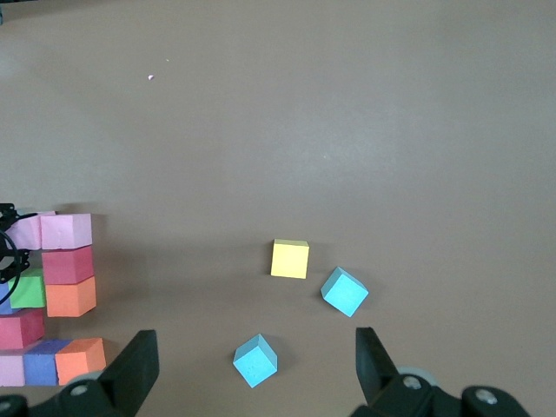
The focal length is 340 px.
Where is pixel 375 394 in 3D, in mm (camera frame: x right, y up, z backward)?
(34, -65, -117)

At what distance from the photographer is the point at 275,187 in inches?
25.78

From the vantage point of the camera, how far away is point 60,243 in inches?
23.49

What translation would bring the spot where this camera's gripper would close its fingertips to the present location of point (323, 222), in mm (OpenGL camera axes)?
(96, 35, -494)

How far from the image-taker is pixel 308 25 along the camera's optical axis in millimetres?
631

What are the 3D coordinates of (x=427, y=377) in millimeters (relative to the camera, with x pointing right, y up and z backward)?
(301, -342, -679)

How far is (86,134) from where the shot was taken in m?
0.652

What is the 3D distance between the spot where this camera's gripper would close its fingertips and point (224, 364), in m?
0.587

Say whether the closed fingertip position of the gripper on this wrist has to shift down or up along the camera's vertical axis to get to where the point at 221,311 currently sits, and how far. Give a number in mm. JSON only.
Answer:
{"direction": "down", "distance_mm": 144}

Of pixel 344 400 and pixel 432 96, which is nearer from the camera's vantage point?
pixel 432 96

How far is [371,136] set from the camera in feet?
2.116

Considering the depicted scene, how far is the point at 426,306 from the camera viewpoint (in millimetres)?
668

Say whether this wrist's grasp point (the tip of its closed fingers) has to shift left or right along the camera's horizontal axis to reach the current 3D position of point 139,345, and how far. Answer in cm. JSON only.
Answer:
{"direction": "left", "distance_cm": 4.5}

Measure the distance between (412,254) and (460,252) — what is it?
0.310 feet

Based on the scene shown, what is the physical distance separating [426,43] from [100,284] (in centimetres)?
79.2

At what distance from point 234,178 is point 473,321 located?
555 mm

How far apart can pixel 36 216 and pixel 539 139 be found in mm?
944

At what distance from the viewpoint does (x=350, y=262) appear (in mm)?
663

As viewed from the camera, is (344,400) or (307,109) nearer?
(307,109)

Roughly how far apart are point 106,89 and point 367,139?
51.4cm

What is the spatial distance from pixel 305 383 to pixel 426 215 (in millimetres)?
418

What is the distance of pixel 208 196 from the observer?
0.658 m

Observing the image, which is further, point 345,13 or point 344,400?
point 344,400

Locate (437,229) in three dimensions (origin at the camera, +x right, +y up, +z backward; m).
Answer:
(0.308, -0.039, -0.656)

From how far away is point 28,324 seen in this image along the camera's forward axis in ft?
2.096
